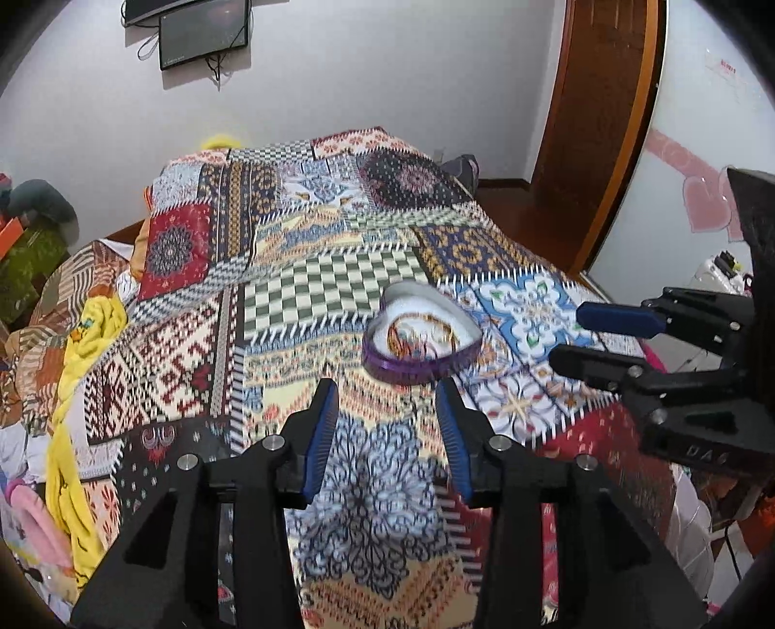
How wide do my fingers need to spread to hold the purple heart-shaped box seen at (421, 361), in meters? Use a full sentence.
To grasp the purple heart-shaped box seen at (421, 361), the gripper must open about 0.092 m.
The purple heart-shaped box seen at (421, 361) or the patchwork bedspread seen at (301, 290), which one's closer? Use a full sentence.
In the depth comparison of the patchwork bedspread seen at (301, 290) and the purple heart-shaped box seen at (421, 361), the closer one is the purple heart-shaped box.
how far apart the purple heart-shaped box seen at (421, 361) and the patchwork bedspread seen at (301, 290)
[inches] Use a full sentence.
The vector from the purple heart-shaped box seen at (421, 361) to the patchwork bedspread seen at (301, 290) has a length of 5.9 in.
